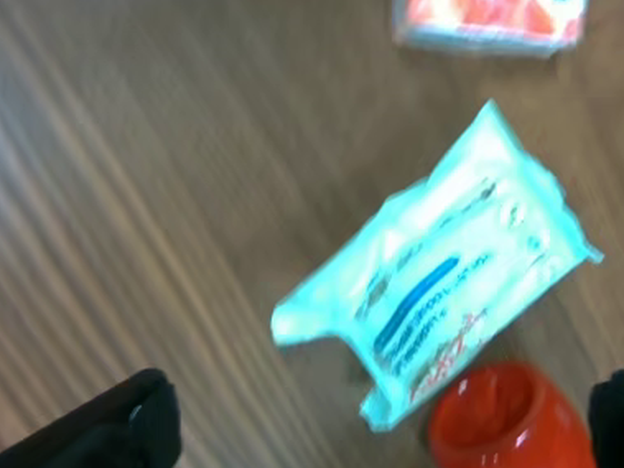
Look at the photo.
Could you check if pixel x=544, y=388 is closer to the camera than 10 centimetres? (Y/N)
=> N
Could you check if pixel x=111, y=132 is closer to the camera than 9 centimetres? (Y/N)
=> N
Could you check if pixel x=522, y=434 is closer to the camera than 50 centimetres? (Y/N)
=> Y
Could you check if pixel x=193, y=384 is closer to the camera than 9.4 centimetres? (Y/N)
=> N
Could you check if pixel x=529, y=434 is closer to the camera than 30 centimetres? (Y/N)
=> Y
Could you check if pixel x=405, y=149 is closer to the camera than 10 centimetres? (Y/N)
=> N
